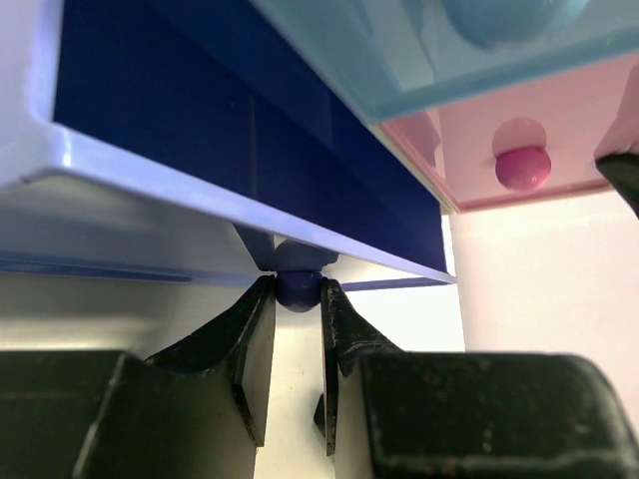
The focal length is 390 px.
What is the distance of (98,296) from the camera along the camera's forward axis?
0.372ft

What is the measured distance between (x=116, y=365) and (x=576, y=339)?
2.698 ft

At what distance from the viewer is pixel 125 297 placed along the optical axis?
12.1 centimetres

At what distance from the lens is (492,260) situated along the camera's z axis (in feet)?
2.55

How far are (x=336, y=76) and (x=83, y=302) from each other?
0.09 meters

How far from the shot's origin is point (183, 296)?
0.464ft

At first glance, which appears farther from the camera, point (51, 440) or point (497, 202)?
point (497, 202)

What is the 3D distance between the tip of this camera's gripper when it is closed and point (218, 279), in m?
0.03

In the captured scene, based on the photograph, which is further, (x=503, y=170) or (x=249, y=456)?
(x=503, y=170)

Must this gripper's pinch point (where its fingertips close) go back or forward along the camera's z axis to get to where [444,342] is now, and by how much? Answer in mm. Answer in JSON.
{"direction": "forward", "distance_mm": 380}

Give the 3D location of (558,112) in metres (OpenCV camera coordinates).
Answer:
(0.077, -0.041, 0.121)

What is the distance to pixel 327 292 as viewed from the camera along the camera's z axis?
12.4cm

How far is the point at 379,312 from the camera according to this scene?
0.32 m

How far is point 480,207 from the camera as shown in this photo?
0.723 feet

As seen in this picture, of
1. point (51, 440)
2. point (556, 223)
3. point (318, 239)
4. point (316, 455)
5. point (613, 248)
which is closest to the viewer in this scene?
point (51, 440)

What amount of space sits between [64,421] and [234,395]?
0.174 ft

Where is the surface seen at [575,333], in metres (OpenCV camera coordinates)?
(0.467, 0.160, 0.686)

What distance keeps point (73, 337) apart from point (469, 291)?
0.78 meters

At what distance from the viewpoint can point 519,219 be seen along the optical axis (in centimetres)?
77.1

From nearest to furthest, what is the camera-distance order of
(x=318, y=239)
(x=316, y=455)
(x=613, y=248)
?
1. (x=318, y=239)
2. (x=316, y=455)
3. (x=613, y=248)

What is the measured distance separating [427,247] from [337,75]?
143 millimetres

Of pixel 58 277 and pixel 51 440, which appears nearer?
pixel 51 440

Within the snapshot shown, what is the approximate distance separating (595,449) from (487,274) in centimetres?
81.7

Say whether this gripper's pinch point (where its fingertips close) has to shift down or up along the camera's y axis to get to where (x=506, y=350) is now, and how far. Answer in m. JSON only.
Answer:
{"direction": "down", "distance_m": 0.185}

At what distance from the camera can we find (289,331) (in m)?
0.20

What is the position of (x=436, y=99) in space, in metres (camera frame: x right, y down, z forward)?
(0.030, -0.034, 0.092)

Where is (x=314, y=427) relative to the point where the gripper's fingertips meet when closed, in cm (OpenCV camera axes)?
(0.6, 8.2, 5.9)
